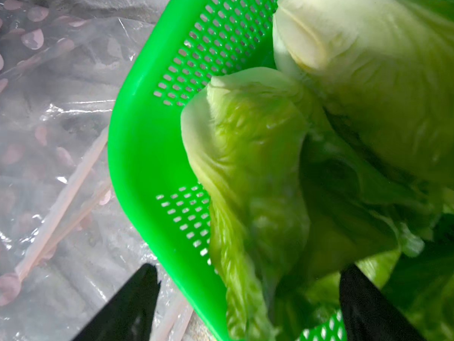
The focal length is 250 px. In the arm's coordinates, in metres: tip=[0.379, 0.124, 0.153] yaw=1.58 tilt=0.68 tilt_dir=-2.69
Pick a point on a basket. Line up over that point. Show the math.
Basket: pixel (129, 155)
Where the gripper would land: (259, 269)
Error right in the picture ≈ -0.109 m
Error up in the picture ≈ 0.048 m
Picture right, in the arm's axes = (cos(yaw), sin(yaw)) = (cos(1.58), sin(1.58)) = (-0.009, 1.000)
Picture up, in the arm's axes = (-sin(yaw), cos(yaw)) = (-1.000, -0.009)
Move = error right · picture right + error up · picture up = -0.109 · (-0.009, 1.000) + 0.048 · (-1.000, -0.009) = (-0.047, -0.109) m
Target = tip + move = (0.379, 0.124) + (-0.047, -0.109) = (0.332, 0.015) m
Length of the move = √((-0.047)² + (-0.109)²) = 0.119 m
Lined up already (within 0.02 m)? 0.119 ≥ 0.02, so no
